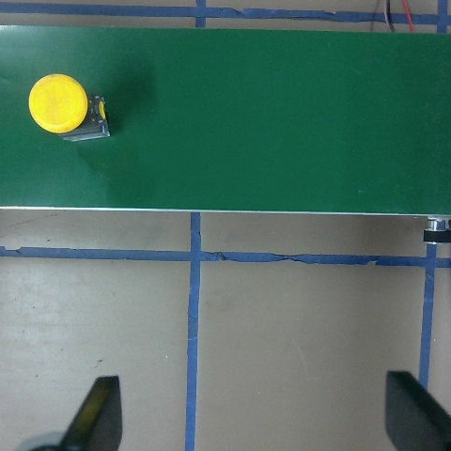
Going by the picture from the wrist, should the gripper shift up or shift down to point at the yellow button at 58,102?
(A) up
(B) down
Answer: A
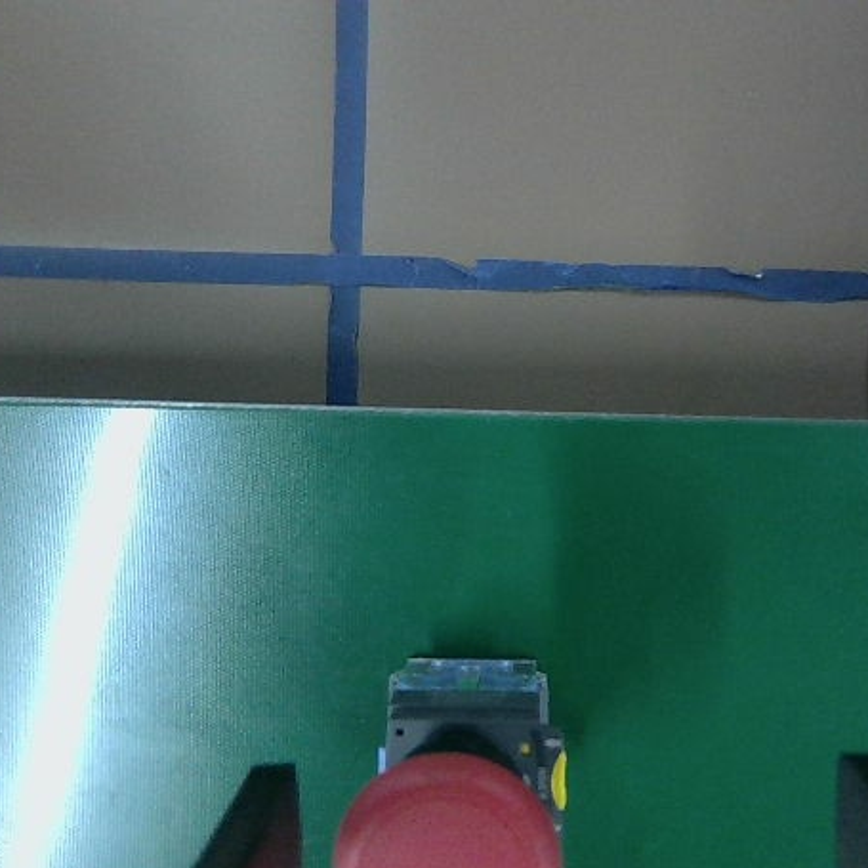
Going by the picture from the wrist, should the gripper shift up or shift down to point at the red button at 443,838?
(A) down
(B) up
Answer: A
